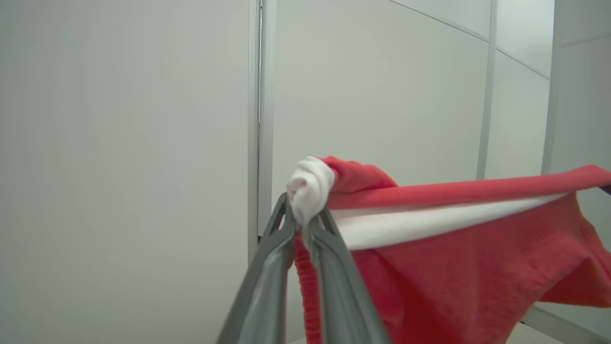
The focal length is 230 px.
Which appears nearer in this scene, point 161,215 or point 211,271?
point 161,215

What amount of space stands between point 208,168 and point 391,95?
2.112 feet

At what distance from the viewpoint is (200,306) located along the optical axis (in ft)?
2.11

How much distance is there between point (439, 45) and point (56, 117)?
117.0 cm

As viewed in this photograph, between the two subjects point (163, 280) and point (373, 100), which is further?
point (373, 100)

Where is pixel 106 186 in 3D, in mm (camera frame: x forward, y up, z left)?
(519, -8, 451)

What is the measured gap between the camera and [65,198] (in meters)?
0.49

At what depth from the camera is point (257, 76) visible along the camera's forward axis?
629mm

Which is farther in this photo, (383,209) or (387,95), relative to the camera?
(387,95)

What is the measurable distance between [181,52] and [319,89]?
369mm

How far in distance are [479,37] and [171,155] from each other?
1.26 metres

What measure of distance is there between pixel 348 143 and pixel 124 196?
625 millimetres

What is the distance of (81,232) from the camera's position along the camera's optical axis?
0.51m

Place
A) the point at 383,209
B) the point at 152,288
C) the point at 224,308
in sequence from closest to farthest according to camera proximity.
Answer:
1. the point at 383,209
2. the point at 152,288
3. the point at 224,308

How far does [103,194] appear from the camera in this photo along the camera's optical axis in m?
0.52

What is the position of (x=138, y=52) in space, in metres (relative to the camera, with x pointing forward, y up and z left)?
(0.511, 0.291, 0.376)

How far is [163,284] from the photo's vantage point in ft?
1.96

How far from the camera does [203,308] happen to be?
0.65 meters

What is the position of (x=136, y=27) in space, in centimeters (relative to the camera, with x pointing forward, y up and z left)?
(50.2, 34.4, 37.6)

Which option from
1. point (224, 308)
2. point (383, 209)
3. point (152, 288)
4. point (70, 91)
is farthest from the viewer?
point (224, 308)

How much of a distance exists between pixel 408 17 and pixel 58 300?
1280mm

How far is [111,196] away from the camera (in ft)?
1.73

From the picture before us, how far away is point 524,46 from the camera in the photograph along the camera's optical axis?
1.06 meters
